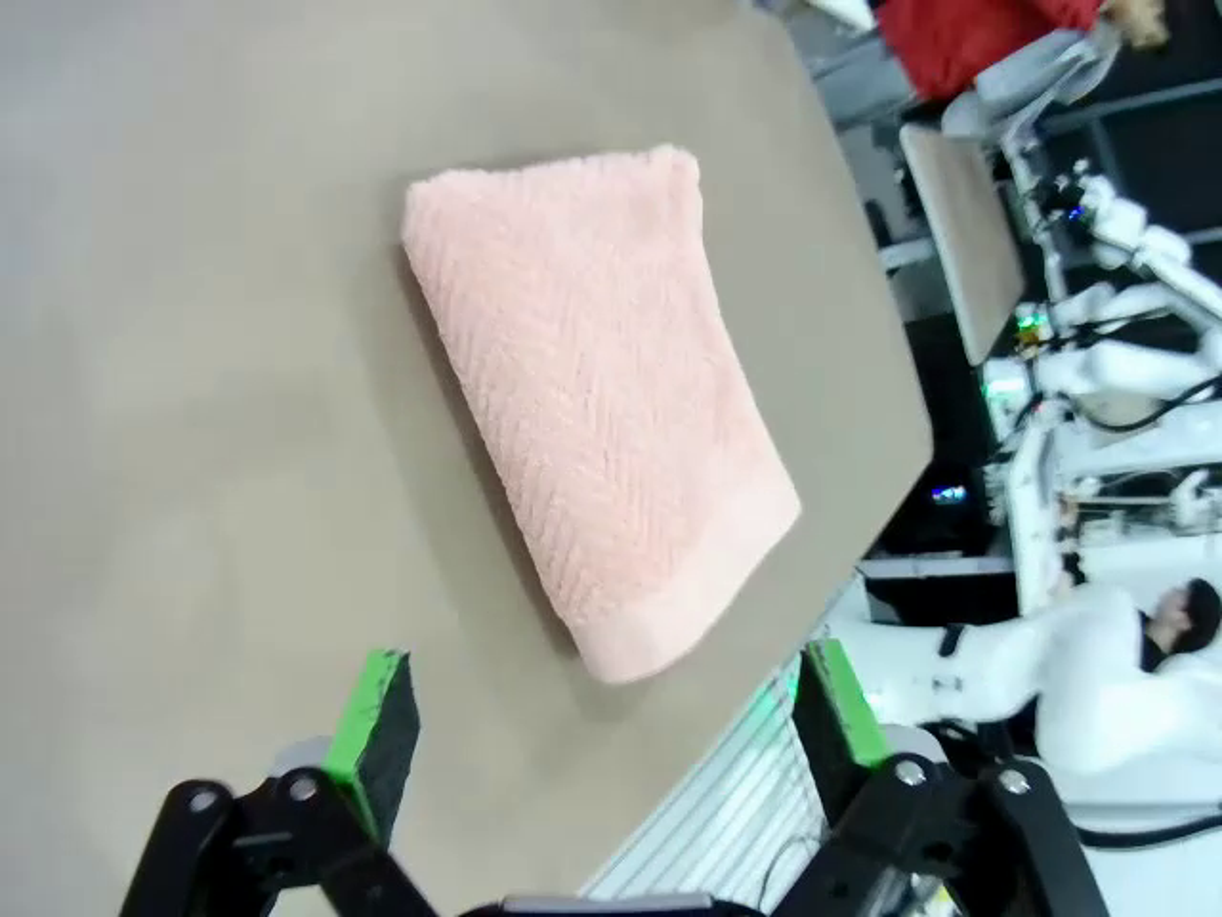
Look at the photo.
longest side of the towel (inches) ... 10.2
